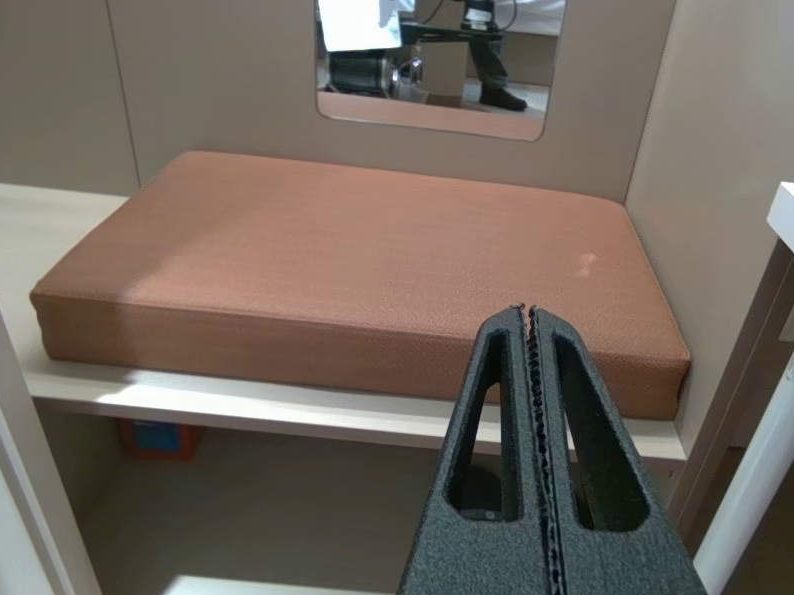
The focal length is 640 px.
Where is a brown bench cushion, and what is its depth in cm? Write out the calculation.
Position in the image: (280, 271)
Endpoints: (72, 249), (669, 311)
Size in the image = √((669 - 72)² + (311 - 249)²) = 600 px
Real size ≈ 66.5 cm
Depth = focal length × real size / size in the image = 640 × 66.5 / 600 = 70.9 cm
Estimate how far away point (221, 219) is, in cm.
78.6
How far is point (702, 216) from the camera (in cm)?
69.2
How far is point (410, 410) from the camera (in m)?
0.684
